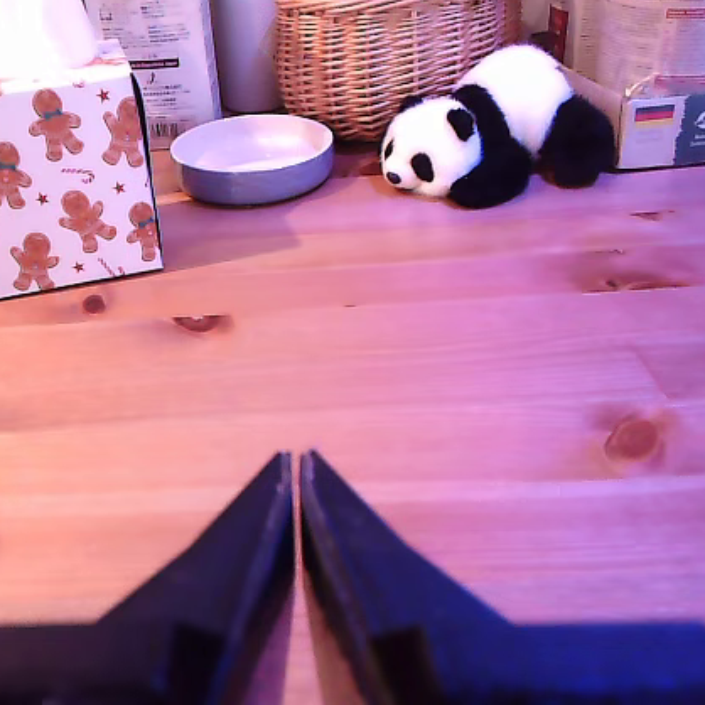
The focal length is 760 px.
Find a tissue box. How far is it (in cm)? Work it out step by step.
Location: (43, 161)
Opposite edges: (25, 79), (63, 285)
Size in pixels = √((63 − 25)² + (285 − 79)²) = 209 px
Real size ≈ 12.2 cm
Depth = focal length × real size ÷ size in pixels = 760 × 12.2 ÷ 209 = 44.4 cm
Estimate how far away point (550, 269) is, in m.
0.448
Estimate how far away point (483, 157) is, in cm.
53.4
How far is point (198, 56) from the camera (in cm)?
63.1
